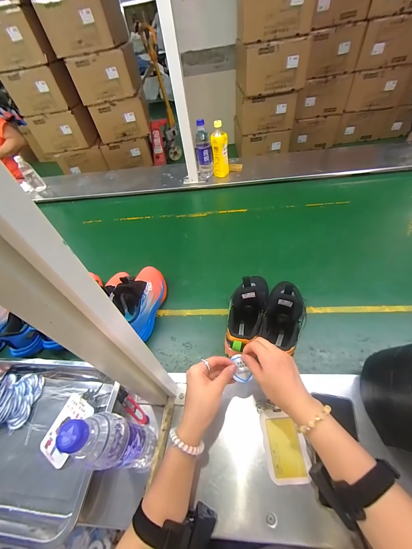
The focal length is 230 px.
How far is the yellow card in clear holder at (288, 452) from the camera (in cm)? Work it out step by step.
Endpoints: (279, 412), (293, 485)
Physical size ≈ 12.9 cm
Apparent size = √((293 − 279)² + (485 − 412)²) = 74 px
Distance from the camera = focal length × physical size / apparent size = 230 × 12.9 / 74 = 40.1 cm
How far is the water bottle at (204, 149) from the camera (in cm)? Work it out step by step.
Endpoints: (198, 118), (207, 180)
Physical size ≈ 26.9 cm
Apparent size = √((207 − 198)² + (180 − 118)²) = 63 px
Distance from the camera = focal length × physical size / apparent size = 230 × 26.9 / 63 = 98.2 cm
